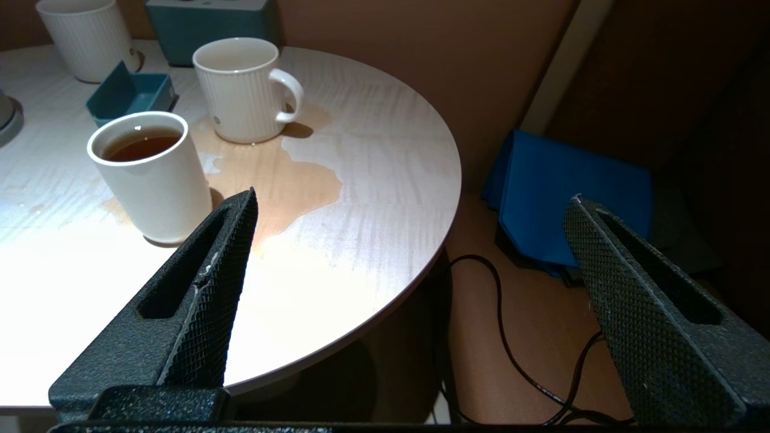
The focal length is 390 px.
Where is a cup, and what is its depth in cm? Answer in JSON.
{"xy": [242, 76], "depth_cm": 40.5}
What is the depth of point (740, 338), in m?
0.070
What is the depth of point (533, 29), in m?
0.662
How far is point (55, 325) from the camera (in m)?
0.300
